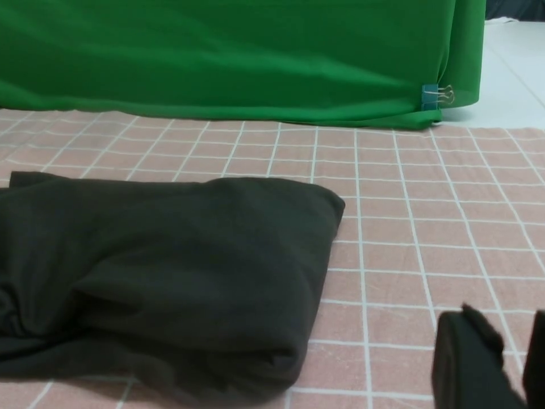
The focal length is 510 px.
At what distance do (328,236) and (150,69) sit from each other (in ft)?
1.282

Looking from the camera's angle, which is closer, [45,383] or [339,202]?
[45,383]

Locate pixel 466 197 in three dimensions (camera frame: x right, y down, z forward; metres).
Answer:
(0.188, -0.007, 0.489)

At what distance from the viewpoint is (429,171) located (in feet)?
1.767

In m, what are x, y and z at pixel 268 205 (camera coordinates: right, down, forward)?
(-0.003, 0.001, 0.409)

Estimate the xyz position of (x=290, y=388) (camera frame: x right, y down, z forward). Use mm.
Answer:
(11, 109, 304)

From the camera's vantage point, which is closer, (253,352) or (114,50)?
(253,352)

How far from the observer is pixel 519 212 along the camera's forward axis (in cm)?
46.3

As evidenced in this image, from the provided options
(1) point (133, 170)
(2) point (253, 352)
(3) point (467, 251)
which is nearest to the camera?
(2) point (253, 352)

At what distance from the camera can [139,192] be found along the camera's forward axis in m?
0.439

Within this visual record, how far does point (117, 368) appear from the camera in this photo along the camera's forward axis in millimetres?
315

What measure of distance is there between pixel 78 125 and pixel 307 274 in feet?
1.410

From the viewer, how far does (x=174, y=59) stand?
0.670 metres

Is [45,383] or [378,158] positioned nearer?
[45,383]

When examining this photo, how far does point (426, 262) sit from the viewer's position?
0.403 metres

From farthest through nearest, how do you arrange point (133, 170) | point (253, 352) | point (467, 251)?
point (133, 170) → point (467, 251) → point (253, 352)

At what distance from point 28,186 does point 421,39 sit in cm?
46.3

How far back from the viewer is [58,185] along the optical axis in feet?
1.490

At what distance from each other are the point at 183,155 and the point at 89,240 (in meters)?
0.217

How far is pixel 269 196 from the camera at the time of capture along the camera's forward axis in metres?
0.421

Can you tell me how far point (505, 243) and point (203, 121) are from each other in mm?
399

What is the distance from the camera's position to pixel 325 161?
0.562 m

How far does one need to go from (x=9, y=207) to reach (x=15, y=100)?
350mm
